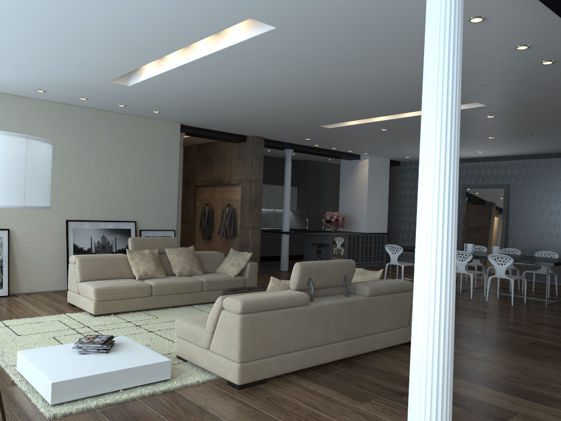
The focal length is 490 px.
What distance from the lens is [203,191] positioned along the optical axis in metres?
12.0

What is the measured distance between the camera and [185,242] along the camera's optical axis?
12319mm

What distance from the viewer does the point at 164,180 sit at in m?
8.96

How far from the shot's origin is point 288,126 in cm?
905

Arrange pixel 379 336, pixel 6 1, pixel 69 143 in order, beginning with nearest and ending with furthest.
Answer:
pixel 6 1, pixel 379 336, pixel 69 143

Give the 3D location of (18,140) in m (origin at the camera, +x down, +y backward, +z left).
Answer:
(-0.34, -2.38, 1.28)

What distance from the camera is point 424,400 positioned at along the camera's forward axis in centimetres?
204

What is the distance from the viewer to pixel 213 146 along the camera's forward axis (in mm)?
11494

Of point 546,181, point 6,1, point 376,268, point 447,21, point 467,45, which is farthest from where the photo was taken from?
point 376,268

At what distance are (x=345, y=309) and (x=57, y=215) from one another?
5.31 m

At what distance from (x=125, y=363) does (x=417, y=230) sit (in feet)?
8.65

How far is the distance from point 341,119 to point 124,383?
5845 millimetres

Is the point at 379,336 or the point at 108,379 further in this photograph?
the point at 379,336

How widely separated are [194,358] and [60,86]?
4.47 meters

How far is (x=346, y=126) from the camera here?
28.9ft

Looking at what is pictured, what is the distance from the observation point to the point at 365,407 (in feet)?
11.6

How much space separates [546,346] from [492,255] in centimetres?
293

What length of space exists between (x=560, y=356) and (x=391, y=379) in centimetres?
216

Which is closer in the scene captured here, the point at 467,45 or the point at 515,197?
the point at 467,45

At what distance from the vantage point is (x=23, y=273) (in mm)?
7415

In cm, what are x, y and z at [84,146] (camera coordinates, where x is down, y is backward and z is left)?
(-106, -798, 323)

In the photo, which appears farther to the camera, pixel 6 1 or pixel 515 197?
pixel 515 197

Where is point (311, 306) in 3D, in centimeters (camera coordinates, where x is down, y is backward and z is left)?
(83, -424, -27)
